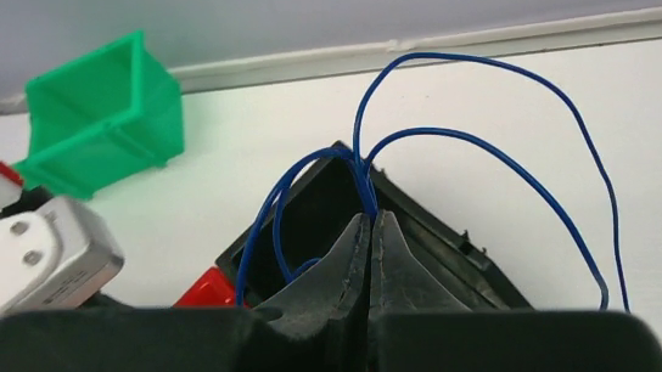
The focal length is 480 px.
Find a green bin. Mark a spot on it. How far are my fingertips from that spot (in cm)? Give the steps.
Where the fingertips would meet: pixel (374, 224), depth ≈ 14.9 cm
Green bin: pixel (134, 125), depth ≈ 43.7 cm
Forward = object depth - fingertip depth = 43.7 - 14.9 = 28.8 cm
Right of the fingertips ≈ -23.0 cm
Down from the fingertips ≈ -5.3 cm
Total distance = √(forward² + right² + down²) = √(28.8² + (-23.0)² + (-5.3)²) = 37.2 cm
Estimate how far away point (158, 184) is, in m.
0.484
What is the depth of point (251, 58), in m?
0.545
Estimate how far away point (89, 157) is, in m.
0.455
